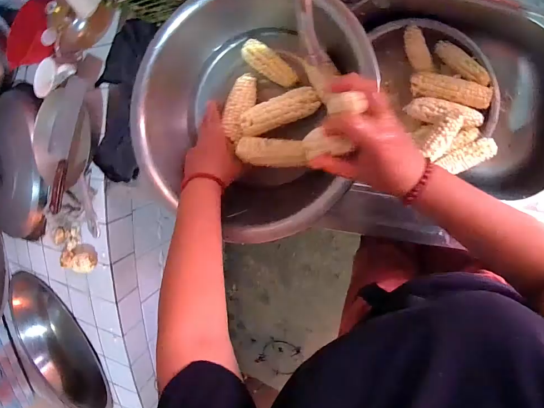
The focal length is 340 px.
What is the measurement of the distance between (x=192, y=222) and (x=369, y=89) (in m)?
0.264

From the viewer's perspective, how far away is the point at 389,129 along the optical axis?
0.329 metres

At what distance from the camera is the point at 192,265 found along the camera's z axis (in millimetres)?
393

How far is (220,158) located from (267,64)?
16.2 cm

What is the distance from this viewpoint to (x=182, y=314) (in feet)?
1.167

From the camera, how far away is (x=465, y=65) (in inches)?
20.08

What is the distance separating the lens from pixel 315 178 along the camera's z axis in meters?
0.651

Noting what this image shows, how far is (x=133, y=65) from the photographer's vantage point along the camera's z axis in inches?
23.23

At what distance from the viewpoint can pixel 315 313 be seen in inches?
55.86

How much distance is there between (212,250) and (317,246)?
1.043 metres

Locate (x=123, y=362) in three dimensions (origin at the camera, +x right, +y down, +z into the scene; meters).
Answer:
(-0.428, 0.413, 0.805)

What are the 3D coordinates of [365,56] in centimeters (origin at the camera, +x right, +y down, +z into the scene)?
(10.8, -18.5, 38.8)

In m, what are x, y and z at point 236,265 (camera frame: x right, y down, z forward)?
(-0.159, 0.261, 1.469)

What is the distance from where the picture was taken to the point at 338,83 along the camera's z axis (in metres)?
0.333

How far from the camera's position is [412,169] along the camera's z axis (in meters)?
0.339

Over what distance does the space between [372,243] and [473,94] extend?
54.7 centimetres
